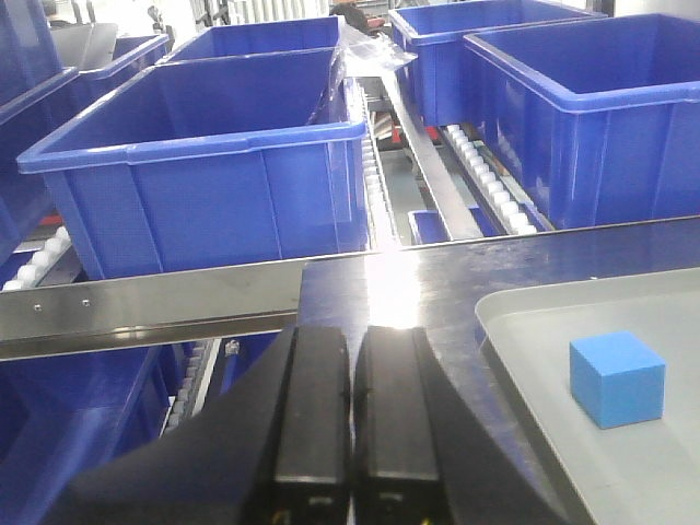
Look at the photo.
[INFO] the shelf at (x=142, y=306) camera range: 25.4 in
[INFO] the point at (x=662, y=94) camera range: 20.6 in
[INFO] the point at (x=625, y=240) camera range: 21.2 in
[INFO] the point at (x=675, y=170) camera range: 22.6 in
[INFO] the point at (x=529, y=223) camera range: 26.7 in
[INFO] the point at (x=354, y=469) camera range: 3.2 in
